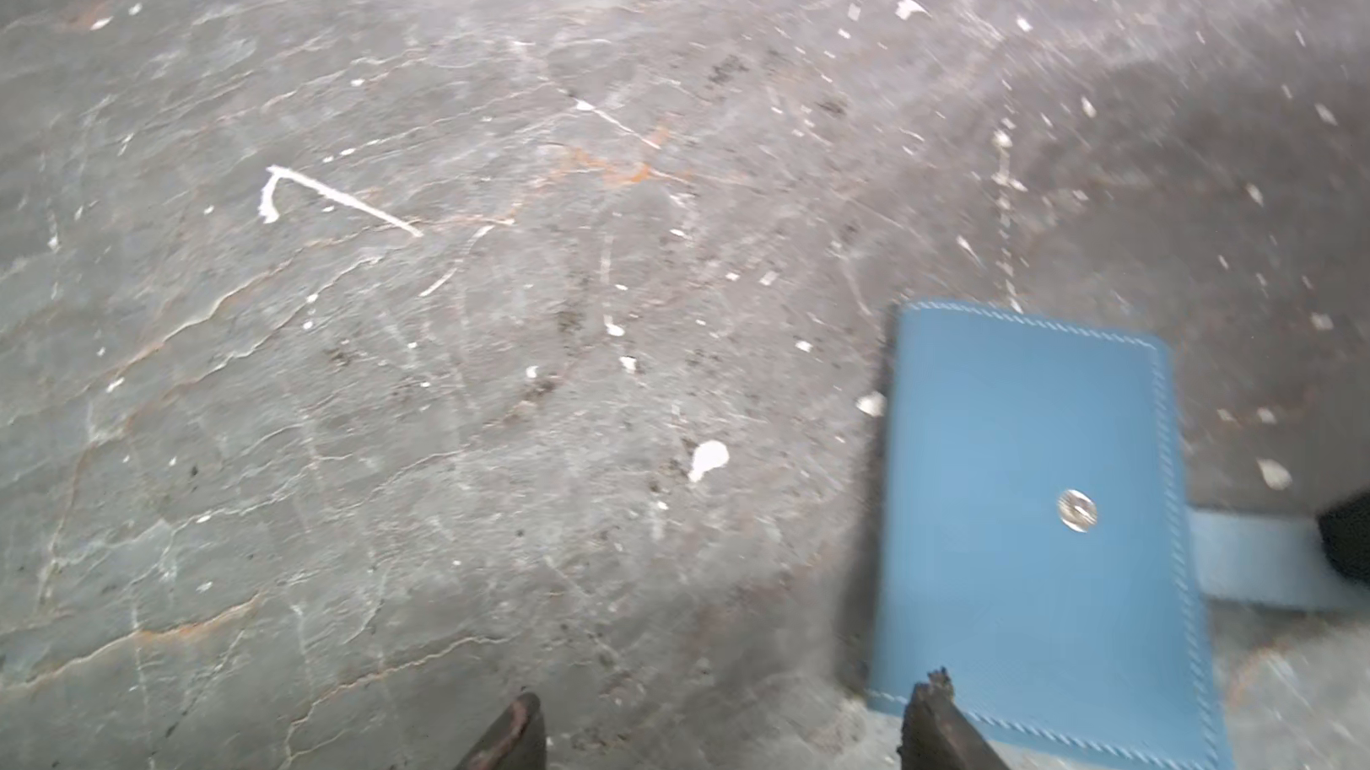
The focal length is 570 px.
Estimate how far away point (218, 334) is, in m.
0.18
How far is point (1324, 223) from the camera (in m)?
0.19
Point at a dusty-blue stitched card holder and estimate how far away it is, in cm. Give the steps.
Position in the image: (1038, 593)
Endpoints: (1048, 752), (1078, 325)
Apparent span = sqrt((1078 - 1048)**2 + (752 - 325)**2) = 428 px
Physical span ~ 10.4 cm
Depth = focal length * physical span / apparent span = 570 * 10.4 / 428 = 13.9 cm
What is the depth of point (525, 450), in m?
0.17
